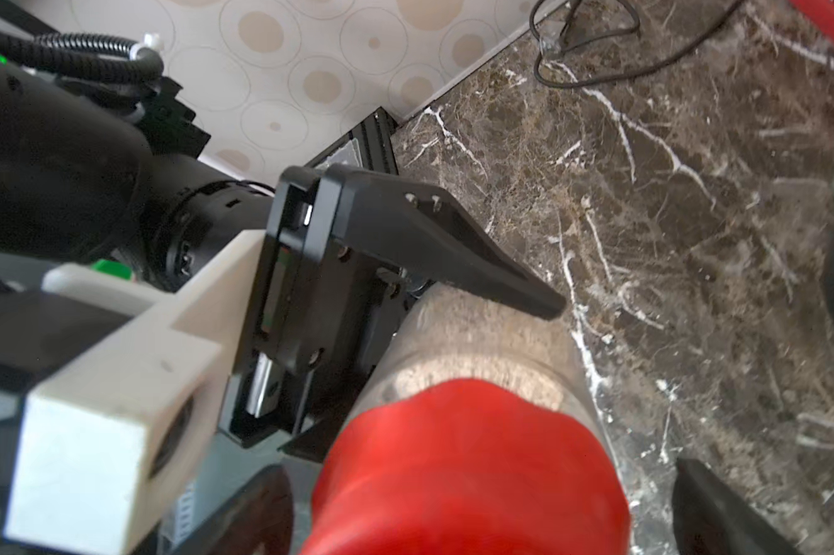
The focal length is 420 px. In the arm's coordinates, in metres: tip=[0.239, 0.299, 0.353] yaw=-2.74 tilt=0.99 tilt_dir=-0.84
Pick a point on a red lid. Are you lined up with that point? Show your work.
Red lid: at (472, 512)
Going straight down, the gripper lands at: (483, 485)
Gap right in the picture ≈ 0.013 m, after correcting for the viewing angle (in raw pixels, the point is left of the landing spot)
Gap up in the picture ≈ -0.002 m
Picture right, in the arm's axes = (cos(yaw), sin(yaw)) = (cos(-2.74), sin(-2.74)) = (-0.920, -0.391)
Picture up, in the arm's axes = (-sin(yaw), cos(yaw)) = (0.391, -0.920)
Move = gap right × picture right + gap up × picture up = 0.013 × (-0.920, -0.391) + (-0.002) × (0.391, -0.920) = (-0.013, -0.003) m
Target = tip + move = (0.239, 0.299) + (-0.013, -0.003) = (0.226, 0.296) m
Distance to move = √((-0.013)² + (-0.003)²) = 0.013 m
Lined up (within 0.02 m)? 0.013 < 0.02, so yes
